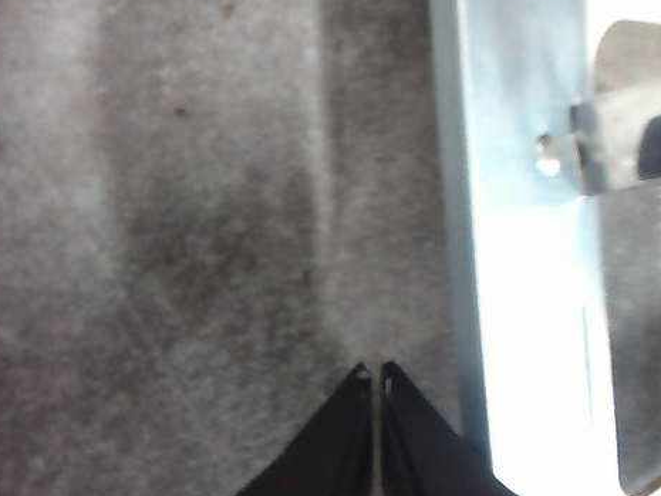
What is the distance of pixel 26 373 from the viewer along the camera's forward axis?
0.324 ft

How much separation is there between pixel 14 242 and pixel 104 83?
28mm

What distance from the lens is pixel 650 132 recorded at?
3.64 inches

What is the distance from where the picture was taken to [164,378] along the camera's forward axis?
11.0 cm

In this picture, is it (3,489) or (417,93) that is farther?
(417,93)

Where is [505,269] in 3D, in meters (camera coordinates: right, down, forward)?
(0.025, 0.003, 0.092)

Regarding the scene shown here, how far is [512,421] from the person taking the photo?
0.312 feet

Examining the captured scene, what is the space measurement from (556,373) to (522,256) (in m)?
0.020

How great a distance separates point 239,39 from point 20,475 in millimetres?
77

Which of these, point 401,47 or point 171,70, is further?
point 401,47

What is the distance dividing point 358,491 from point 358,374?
2.4 centimetres

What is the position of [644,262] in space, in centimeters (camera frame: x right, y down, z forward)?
(8.6, 0.4, 17.2)

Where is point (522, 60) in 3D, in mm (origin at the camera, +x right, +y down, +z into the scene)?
(28, -28, 93)

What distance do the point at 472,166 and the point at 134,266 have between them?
56 millimetres

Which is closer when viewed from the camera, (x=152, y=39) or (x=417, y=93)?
(x=152, y=39)

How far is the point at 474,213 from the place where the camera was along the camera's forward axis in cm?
8.9

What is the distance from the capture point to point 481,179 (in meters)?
0.089

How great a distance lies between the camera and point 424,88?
139 millimetres

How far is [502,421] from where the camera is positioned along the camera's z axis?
94mm

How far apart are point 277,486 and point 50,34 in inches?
2.86

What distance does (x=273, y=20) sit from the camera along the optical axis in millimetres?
118
